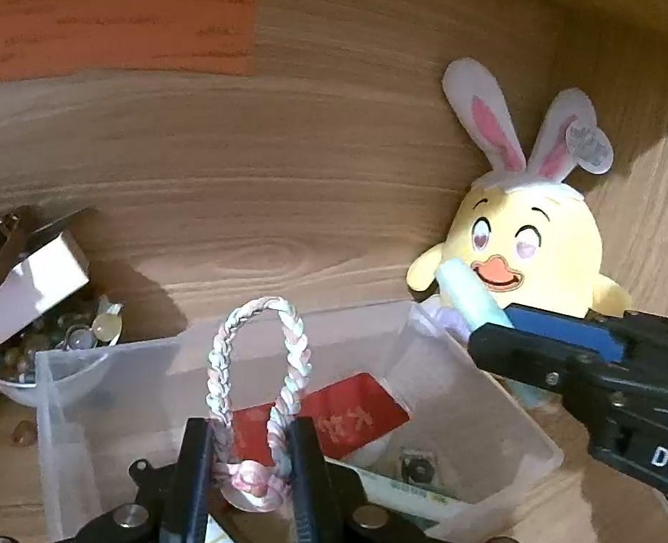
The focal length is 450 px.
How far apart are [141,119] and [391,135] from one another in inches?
7.91

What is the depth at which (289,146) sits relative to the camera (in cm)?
32.9

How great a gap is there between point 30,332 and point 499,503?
0.926 ft

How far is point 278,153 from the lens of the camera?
12.91 inches

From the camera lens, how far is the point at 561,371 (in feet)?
0.454

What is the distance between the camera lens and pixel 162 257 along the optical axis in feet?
1.057

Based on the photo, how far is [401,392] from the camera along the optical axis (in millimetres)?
338

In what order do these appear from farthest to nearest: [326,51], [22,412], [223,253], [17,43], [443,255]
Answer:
[443,255], [223,253], [326,51], [22,412], [17,43]

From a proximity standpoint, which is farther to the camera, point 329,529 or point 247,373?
point 247,373

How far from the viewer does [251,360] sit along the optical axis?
0.271 m

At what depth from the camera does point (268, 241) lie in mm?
361

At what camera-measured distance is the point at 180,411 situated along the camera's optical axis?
262mm

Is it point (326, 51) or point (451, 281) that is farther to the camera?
point (326, 51)

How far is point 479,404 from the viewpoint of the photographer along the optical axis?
27.2cm

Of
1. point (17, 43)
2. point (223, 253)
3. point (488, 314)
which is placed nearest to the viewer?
point (488, 314)

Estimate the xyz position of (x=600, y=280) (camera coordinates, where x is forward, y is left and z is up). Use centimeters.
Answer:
(32.4, -22.4, -0.1)

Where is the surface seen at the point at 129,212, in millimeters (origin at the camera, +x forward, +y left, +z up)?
(293, 144, 45)

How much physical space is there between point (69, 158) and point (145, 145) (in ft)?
0.175

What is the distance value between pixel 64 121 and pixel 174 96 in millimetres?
75

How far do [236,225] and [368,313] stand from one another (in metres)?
0.124

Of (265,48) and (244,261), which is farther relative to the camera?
(244,261)

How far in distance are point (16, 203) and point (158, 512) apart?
269 mm

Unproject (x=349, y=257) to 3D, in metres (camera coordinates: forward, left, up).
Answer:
(0.409, -0.014, 0.013)
